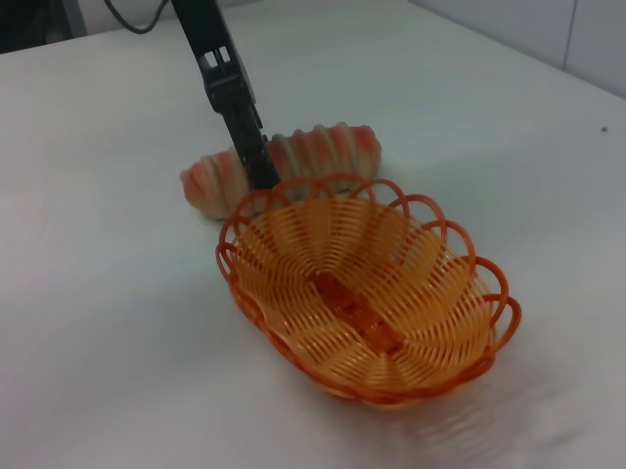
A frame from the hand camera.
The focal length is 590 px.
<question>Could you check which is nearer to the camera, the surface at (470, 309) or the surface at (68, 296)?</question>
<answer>Should be the surface at (470, 309).</answer>
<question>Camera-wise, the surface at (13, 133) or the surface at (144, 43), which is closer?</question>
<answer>The surface at (13, 133) is nearer the lens.</answer>
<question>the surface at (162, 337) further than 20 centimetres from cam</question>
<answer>Yes</answer>
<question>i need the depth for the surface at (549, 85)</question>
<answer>Roughly 56.5 centimetres.</answer>
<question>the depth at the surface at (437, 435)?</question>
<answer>The camera is 27.0 centimetres from the surface at (437, 435).</answer>
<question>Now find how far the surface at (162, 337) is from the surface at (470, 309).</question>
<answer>Estimated: 16.8 centimetres.</answer>
